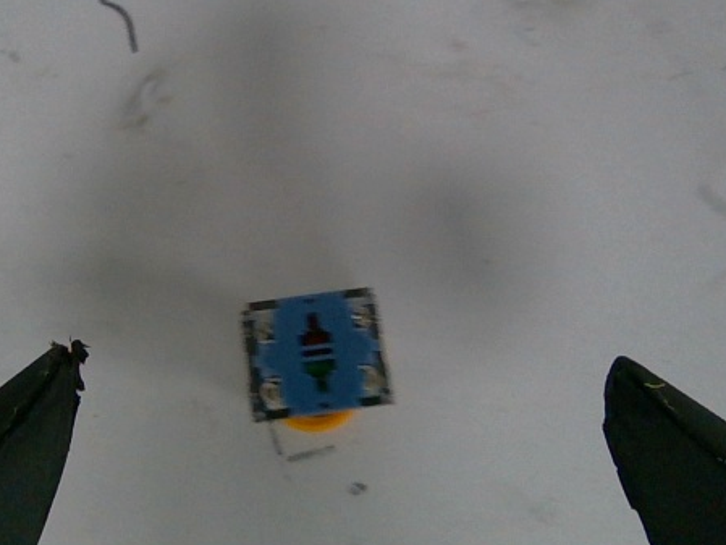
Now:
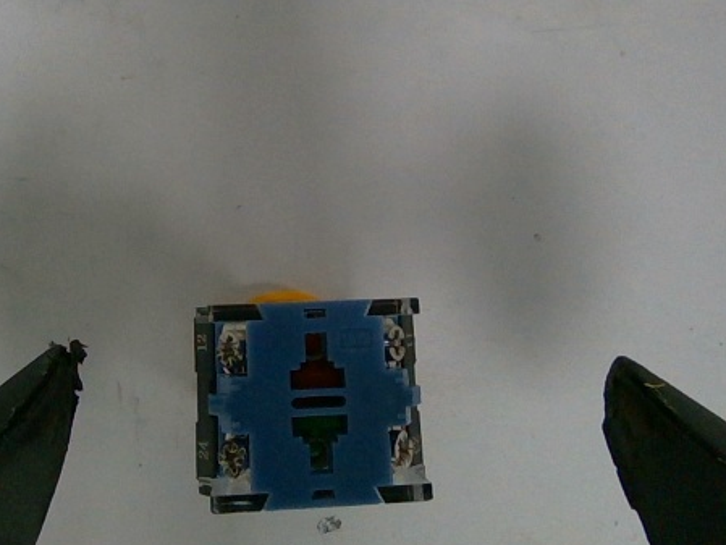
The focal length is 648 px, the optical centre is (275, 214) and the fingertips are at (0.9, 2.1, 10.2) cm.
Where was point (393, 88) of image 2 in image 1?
[367, 166]
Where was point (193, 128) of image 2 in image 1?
[229, 212]
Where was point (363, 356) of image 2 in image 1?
[340, 323]
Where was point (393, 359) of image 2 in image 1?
[362, 326]
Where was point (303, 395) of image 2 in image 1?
[307, 349]
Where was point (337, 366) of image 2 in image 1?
[326, 331]
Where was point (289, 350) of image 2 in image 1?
[297, 323]
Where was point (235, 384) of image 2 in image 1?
[267, 345]
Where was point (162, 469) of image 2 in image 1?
[233, 457]
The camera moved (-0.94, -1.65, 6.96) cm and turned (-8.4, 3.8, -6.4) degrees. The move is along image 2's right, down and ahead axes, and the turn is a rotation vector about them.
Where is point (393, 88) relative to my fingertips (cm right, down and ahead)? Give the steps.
In image 1: (367, 166)
Lens distortion: small
Without the rotation = (367, 166) rotated by (8.4, -3.8, 6.4) degrees = (335, 78)
Parallax in x = 335 - 393 = -58 px
Pixels from centre = 335 - 275 = 60 px
Depth = (focal length * move right - pixels from centre * move ahead) / parallax = (648 * (-0.94) - 60 * 6.96) / (-58) = (-609.12 - 417.6) / (-58) = -1026.72 / (-58) = 17.7 cm
Right of the camera = (x - centre x) * depth / focal length = (393 - 275) * 17.7 / 648 = 3.2 cm
Down from the camera = (y - centre y) * depth / focal length = (88 - 214) * 17.7 / 648 = -3.4 cm
Offset = (right, down, depth) - fingertips = (3.2, -3.4, 17.7) - (0.9, 2.1, 10.2) = (2.3, -5.5, 7.5) cm
If I closed now, would that point be between the fingertips? no
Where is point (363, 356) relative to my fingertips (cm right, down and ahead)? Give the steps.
In image 1: (340, 323)
Lens distortion: small
Without the rotation = (340, 323) rotated by (8.4, -3.8, 6.4) degrees = (289, 231)
Parallax in y = 231 - 356 = -125 px
Pixels from centre = 231 - 214 = 17 px
Depth = (focal length * move down - pixels from centre * move ahead) / parallax = (648 * (-1.65) - 17 * 6.96) / (-125) = (-1069.2 - 118.32) / (-125) = -1187.52 / (-125) = 9.5 cm
Right of the camera = (x - centre x) * depth / focal length = (363 - 275) * 9.5 / 648 = 1.3 cm
Down from the camera = (y - centre y) * depth / focal length = (356 - 214) * 9.5 / 648 = 2.1 cm
Offset = (right, down, depth) - fingertips = (1.3, 2.1, 9.5) - (0.9, 2.1, 10.2) = (0.4, 0.0, -0.7) cm
If I closed now, would that point be between the fingertips? yes
